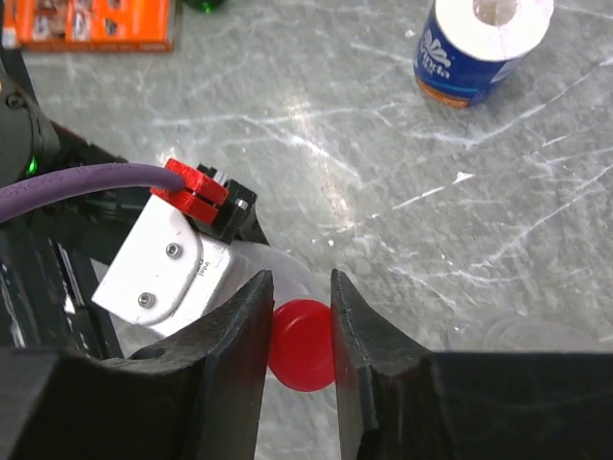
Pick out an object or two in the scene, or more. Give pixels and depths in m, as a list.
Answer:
- red cap [304, 347]: 0.142 m

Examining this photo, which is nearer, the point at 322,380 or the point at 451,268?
the point at 322,380

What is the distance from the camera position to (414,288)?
1.410ft

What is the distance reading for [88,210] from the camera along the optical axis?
0.201 metres

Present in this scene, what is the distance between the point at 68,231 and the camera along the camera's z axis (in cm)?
20.5

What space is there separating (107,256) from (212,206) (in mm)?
106

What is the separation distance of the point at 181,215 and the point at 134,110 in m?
0.376

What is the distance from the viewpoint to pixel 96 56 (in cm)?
47.9

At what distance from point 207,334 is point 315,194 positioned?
1.200 feet

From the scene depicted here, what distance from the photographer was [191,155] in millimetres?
459

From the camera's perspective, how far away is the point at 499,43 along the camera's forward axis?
1.151 feet

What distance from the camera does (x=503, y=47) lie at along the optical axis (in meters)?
0.350

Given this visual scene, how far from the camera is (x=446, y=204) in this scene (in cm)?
43.8

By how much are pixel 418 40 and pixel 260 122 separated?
205 mm

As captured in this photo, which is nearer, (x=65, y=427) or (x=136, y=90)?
(x=65, y=427)

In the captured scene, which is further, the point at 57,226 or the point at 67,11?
the point at 67,11

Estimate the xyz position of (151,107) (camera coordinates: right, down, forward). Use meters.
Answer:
(-0.178, -0.141, 0.468)

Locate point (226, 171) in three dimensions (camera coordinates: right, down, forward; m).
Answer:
(-0.090, -0.065, 0.455)
